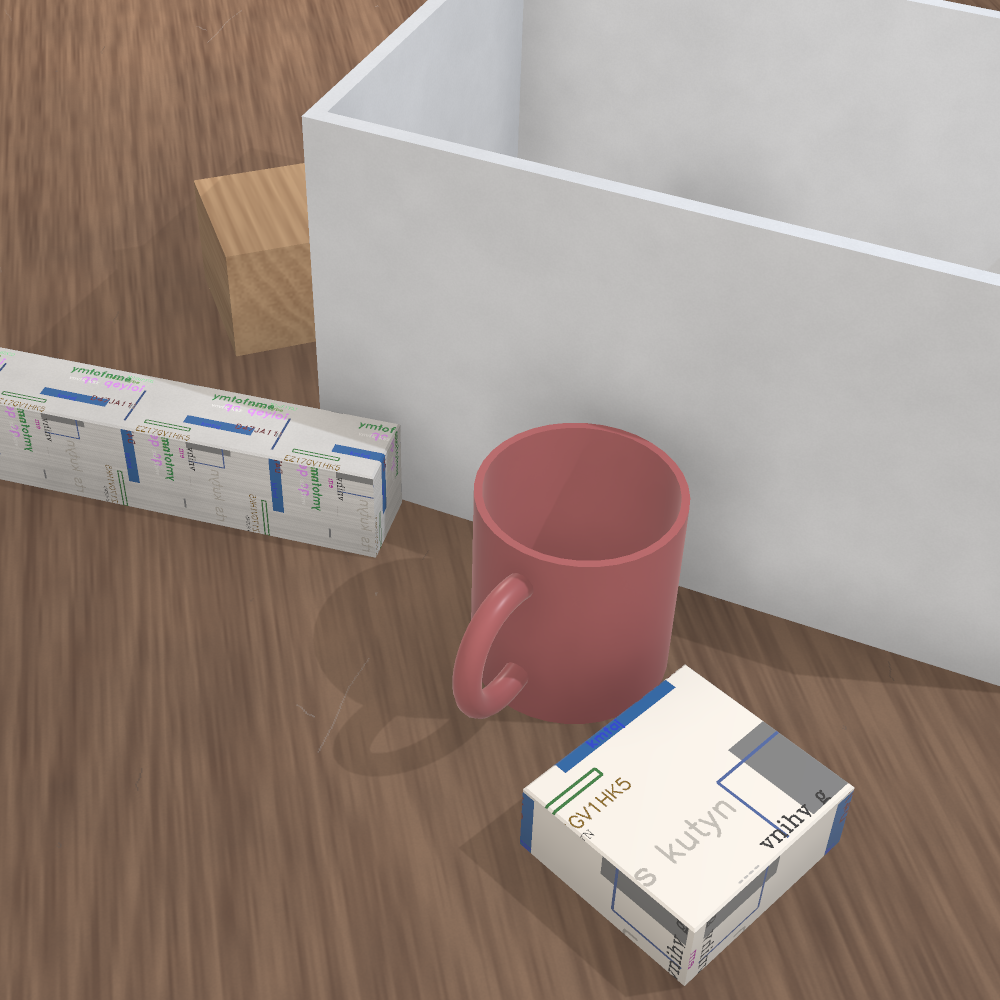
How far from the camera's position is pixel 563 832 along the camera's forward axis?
515 millimetres

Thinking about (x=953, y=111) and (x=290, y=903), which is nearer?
(x=290, y=903)

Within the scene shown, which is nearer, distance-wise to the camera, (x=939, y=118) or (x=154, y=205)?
(x=939, y=118)

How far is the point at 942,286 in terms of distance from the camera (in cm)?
50.8

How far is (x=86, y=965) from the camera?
50.4 centimetres

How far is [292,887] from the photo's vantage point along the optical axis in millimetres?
528

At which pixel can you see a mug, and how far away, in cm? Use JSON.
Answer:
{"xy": [567, 608], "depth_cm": 54.3}

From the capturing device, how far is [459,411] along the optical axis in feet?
2.056

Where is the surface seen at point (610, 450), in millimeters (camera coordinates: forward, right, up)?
(587, 41, 18)

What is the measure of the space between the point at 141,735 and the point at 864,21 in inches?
16.17

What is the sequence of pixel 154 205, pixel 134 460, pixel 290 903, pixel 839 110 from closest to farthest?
pixel 290 903, pixel 134 460, pixel 839 110, pixel 154 205

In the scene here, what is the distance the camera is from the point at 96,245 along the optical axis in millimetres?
808

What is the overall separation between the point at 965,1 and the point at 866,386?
611mm

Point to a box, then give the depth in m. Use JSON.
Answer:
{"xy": [684, 820], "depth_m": 0.513}

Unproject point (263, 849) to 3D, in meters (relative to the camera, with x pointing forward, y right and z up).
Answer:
(0.539, -0.080, -0.118)

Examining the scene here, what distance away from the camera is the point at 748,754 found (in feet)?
1.753

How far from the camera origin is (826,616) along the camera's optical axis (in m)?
0.616

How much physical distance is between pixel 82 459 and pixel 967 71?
399mm

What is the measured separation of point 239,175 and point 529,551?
312mm
